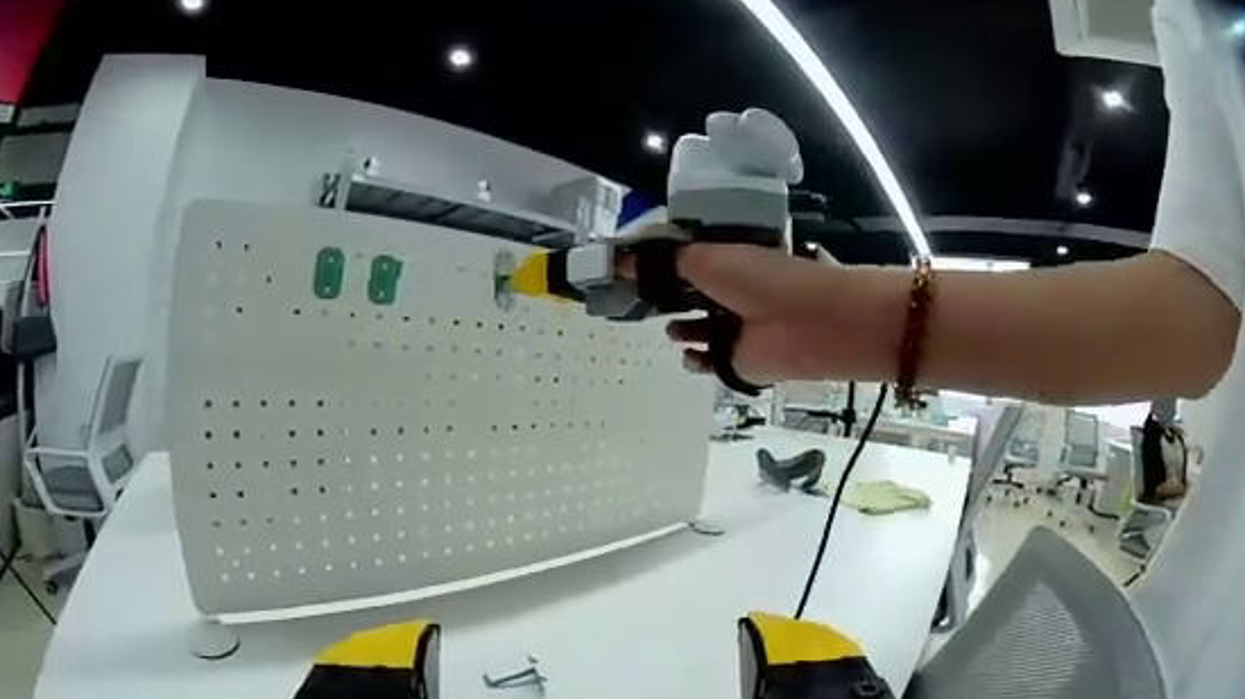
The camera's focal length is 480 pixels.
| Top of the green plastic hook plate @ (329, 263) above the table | 332 mm |
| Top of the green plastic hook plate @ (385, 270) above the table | 331 mm |
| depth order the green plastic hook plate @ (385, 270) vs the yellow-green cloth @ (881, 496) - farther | the yellow-green cloth |
